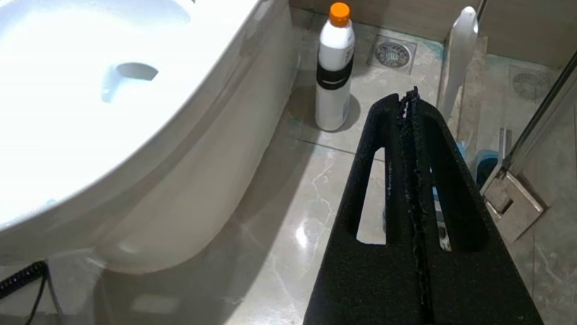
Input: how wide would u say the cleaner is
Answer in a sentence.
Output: The span of the cleaner from edge to edge is 63 mm.
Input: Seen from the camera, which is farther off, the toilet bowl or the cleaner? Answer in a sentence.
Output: Checking the toilet bowl against the cleaner, the farther from the camera turns out to be the cleaner.
